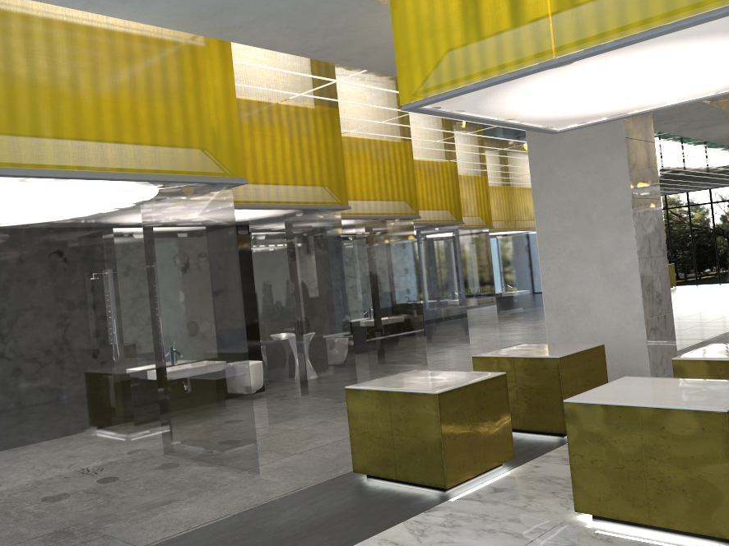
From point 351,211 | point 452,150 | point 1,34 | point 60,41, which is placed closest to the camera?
point 1,34

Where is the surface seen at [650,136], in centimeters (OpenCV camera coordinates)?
(484, -239, 1375)

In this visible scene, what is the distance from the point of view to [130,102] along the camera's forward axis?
311 inches

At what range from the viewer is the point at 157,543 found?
22.1 feet

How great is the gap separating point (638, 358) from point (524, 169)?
53.8 ft

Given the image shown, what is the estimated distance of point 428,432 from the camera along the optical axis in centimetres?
813

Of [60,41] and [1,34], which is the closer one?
[1,34]

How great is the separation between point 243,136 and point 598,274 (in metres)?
6.51

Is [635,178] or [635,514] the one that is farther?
[635,178]

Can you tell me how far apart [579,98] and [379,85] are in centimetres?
564

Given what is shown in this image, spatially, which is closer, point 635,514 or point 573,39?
point 573,39

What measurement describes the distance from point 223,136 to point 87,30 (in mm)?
2207

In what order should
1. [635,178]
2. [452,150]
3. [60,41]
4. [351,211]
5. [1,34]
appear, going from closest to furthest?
[1,34]
[60,41]
[635,178]
[351,211]
[452,150]

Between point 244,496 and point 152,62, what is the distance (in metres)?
5.34

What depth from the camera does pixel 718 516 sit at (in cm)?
651

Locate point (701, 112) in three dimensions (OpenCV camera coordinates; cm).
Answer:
(709, -348, 1732)

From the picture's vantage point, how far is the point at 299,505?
7884 mm

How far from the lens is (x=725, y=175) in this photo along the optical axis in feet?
134

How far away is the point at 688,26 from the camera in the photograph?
5.94m

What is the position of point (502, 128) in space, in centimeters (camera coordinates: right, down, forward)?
(337, -367, 1914)

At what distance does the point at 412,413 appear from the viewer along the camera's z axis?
823 cm

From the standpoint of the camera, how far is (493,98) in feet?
24.7

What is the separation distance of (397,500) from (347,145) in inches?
422
